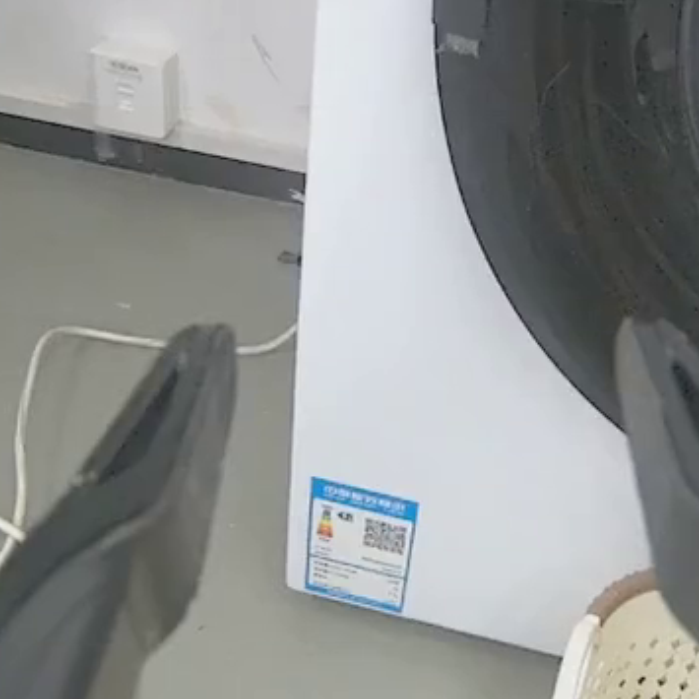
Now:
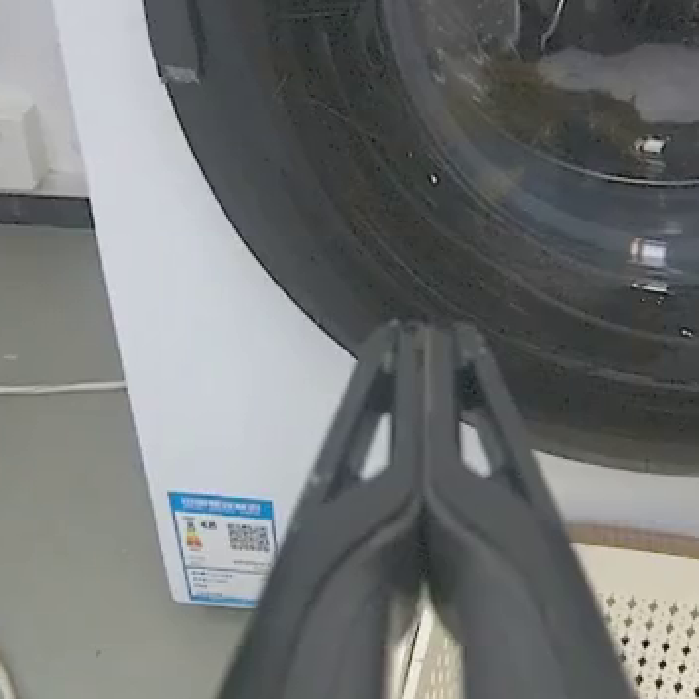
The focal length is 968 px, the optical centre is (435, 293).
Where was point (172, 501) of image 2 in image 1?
[313, 485]
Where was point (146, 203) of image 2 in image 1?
[374, 172]
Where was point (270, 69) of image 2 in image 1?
[552, 52]
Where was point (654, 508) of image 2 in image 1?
out of view
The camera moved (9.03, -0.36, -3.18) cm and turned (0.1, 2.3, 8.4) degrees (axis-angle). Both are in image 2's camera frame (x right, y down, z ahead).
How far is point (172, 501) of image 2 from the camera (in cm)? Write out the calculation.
Same point in image 1: (313, 485)
Lens distortion: small
Without the rotation = (313, 485) rotated by (-0.1, -2.3, -8.4) degrees = (303, 506)
Disparity in x = 303 - 172 = 131 px
Pixels from centre = 303 - 435 = -132 px
Depth = (focal length × move right - pixels from centre × move ahead) / disparity = (968 × 9.03 - (-132) × (-3.18)) / 131 = (8741.04 - 419.76) / 131 = 8321.28 / 131 = 63.5 cm
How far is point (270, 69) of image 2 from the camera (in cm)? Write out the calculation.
Same point in image 1: (552, 52)
Lens distortion: small
Without the rotation = (552, 52) rotated by (-0.1, -2.3, -8.4) degrees = (477, 43)
Disparity in x = 477 - 270 = 207 px
Pixels from centre = 477 - 435 = 42 px
Depth = (focal length × move right - pixels from centre × move ahead) / disparity = (968 × 9.03 - 42 × (-3.18)) / 207 = (8741.04 - (-133.56)) / 207 = 8874.6 / 207 = 42.9 cm
